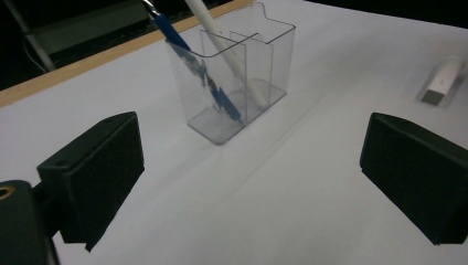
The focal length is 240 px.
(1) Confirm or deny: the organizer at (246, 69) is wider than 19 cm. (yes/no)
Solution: no
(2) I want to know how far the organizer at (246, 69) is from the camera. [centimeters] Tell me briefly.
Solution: The organizer at (246, 69) has a depth from the camera of 22.4 cm.
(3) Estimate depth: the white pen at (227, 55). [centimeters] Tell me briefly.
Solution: Relative to the camera, the white pen at (227, 55) sits at a depth of 19.7 cm.
